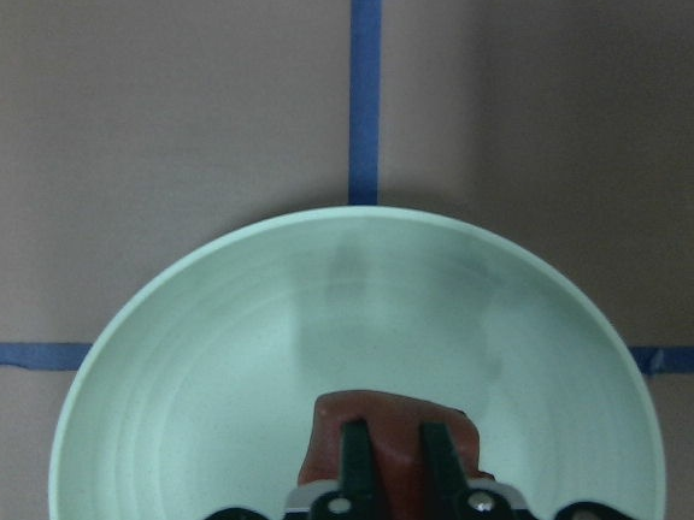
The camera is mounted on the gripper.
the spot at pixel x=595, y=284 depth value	22 centimetres
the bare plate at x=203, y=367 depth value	21 centimetres
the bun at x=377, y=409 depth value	16 centimetres
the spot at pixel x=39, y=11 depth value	20 centimetres
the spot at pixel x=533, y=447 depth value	21 centimetres
